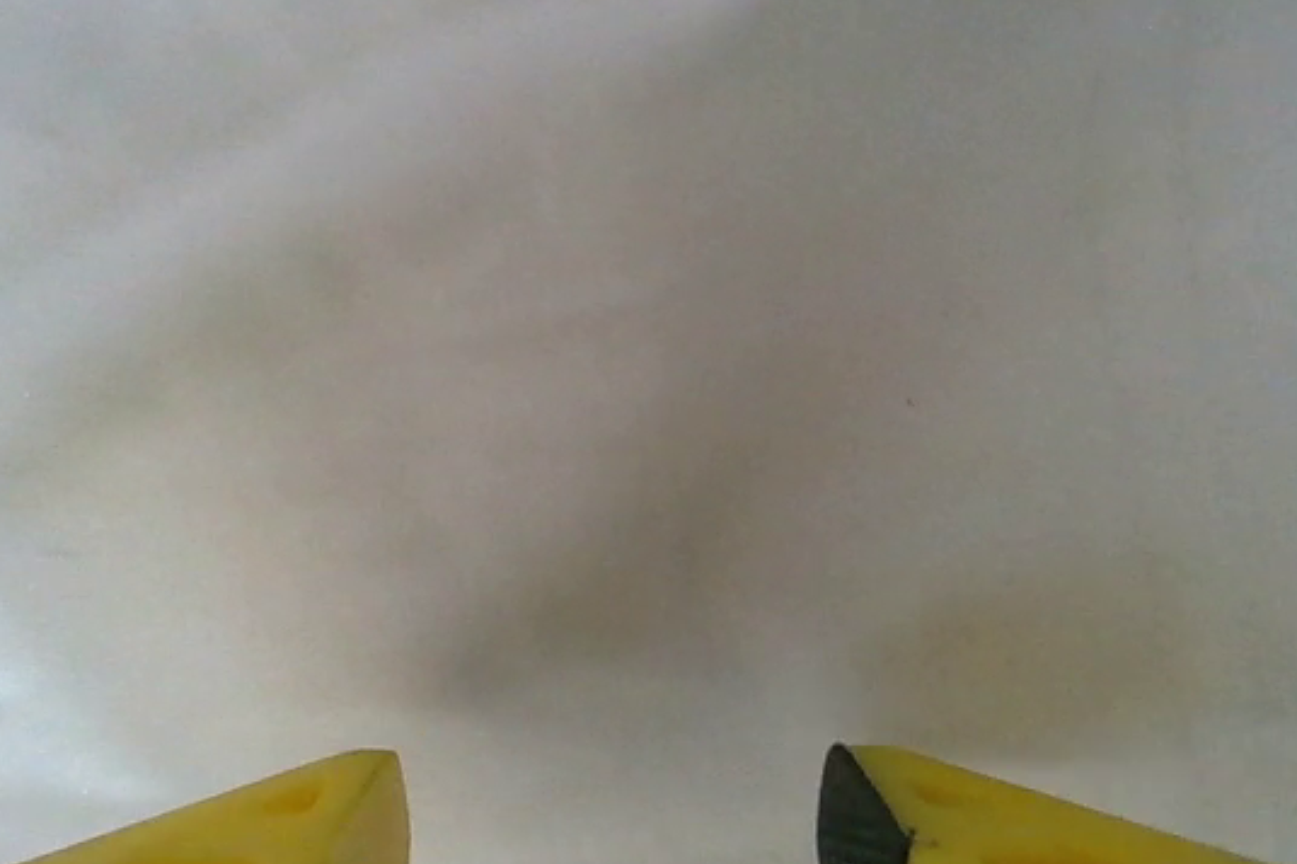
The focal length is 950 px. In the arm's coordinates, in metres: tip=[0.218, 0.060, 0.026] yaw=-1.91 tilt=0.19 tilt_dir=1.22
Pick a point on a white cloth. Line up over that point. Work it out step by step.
White cloth: pixel (606, 337)
Spot straight below the gripper: (641, 678)
Offset right in the picture ≈ -0.003 m
Offset up in the picture ≈ 0.041 m
Picture right, in the arm's axes = (cos(yaw), sin(yaw)) = (cos(-1.91), sin(-1.91)) = (-0.333, -0.943)
Picture up, in the arm's axes = (-sin(yaw), cos(yaw)) = (0.943, -0.333)
Move = offset right * picture right + offset up * picture up = -0.003 * (-0.333, -0.943) + 0.041 * (0.943, -0.333) = (0.040, -0.011) m
Goal = tip + move = (0.218, 0.060) + (0.040, -0.011) = (0.258, 0.049) m
Distance to move = sqrt(0.040^2 + (-0.011)^2) = 0.041 m
Lined up already (within 0.02 m)? 0.041 >= 0.02, so no
